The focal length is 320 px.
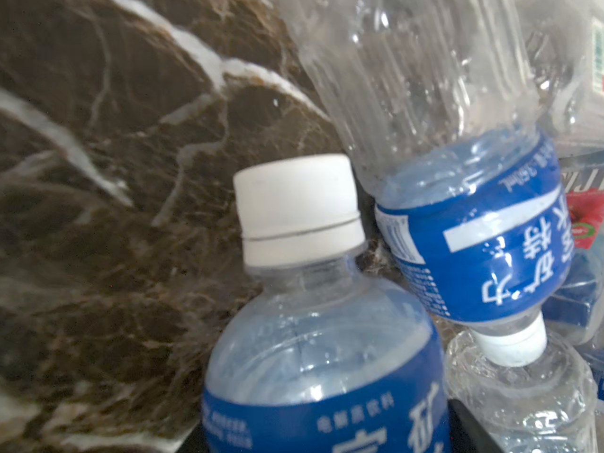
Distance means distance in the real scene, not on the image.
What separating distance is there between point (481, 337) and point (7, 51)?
174 mm

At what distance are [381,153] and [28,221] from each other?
92 mm

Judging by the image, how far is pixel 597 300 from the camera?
0.131m

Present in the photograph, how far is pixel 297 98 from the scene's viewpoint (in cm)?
12.0

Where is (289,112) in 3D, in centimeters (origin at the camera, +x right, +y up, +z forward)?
(-0.4, 3.9, 11.8)

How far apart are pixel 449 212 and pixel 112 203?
9.6cm

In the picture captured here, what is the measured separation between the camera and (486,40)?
8.4 cm

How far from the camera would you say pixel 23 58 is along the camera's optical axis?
0.085 metres

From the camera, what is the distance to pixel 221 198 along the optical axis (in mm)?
107

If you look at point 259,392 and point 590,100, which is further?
point 590,100

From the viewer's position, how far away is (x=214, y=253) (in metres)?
0.106

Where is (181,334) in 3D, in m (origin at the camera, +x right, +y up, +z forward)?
(-0.036, -0.031, 0.101)

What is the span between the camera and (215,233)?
0.347 ft

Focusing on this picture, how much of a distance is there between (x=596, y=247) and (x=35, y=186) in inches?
8.30

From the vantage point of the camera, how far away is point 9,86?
0.274ft

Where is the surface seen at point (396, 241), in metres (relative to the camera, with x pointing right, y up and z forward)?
(0.034, -0.005, 0.112)

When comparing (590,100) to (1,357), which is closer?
(1,357)

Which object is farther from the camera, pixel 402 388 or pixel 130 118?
pixel 130 118

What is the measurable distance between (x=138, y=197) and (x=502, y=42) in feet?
0.366

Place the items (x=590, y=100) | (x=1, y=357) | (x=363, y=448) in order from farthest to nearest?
(x=590, y=100) > (x=1, y=357) > (x=363, y=448)

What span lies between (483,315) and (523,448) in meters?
0.061

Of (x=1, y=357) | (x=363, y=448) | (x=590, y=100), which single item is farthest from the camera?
(x=590, y=100)

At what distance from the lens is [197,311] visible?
0.338 feet
